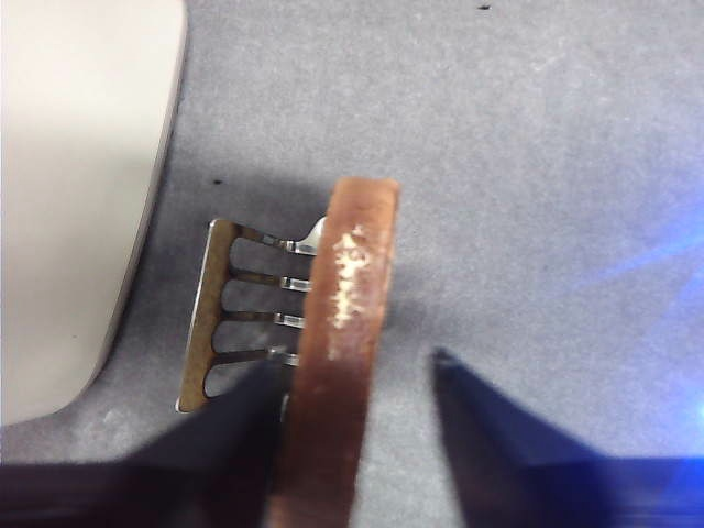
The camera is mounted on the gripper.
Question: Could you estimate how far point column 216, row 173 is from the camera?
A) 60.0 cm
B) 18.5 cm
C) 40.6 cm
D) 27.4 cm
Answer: D

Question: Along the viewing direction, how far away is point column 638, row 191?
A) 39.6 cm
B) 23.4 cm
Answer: B

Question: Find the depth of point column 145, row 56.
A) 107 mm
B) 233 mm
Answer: B

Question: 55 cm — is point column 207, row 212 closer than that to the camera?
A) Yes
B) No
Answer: A

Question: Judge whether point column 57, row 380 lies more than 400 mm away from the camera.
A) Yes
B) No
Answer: B

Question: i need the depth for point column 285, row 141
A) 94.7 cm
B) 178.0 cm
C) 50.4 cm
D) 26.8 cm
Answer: D

